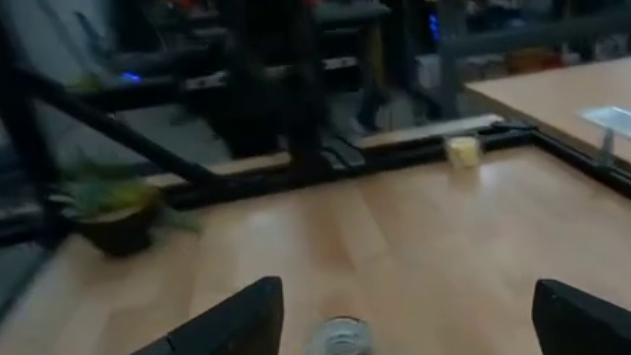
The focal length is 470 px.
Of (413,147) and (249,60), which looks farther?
(413,147)

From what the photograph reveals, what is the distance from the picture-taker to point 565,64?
2.27 m

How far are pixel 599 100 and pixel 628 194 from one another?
40.3 cm

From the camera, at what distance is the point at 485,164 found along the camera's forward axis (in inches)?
25.99

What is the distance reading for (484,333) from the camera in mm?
359

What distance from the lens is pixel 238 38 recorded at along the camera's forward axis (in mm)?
477

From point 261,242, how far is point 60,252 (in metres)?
0.27

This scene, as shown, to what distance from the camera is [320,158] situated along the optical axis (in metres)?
0.70

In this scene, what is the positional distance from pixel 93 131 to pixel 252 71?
0.34m

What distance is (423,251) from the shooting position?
1.598 feet

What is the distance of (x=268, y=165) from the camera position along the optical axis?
2.442 ft

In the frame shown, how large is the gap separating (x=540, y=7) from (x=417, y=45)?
2.140 ft

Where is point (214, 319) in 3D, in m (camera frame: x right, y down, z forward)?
(-0.018, 0.025, 0.084)

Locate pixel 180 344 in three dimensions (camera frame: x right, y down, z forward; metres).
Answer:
(-0.021, 0.026, 0.074)

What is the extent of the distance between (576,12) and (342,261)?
236.3cm

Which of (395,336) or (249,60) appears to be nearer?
(395,336)

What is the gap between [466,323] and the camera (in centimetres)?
37.4

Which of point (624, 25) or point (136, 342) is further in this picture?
point (624, 25)

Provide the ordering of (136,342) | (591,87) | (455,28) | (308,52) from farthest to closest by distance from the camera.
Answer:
(455,28)
(591,87)
(308,52)
(136,342)

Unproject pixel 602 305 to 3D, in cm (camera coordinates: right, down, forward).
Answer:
(5.4, 2.4, 8.3)

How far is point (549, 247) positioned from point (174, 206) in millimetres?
503

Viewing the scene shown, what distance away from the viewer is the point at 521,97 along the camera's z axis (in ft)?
3.03

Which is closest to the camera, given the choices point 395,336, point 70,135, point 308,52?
point 395,336
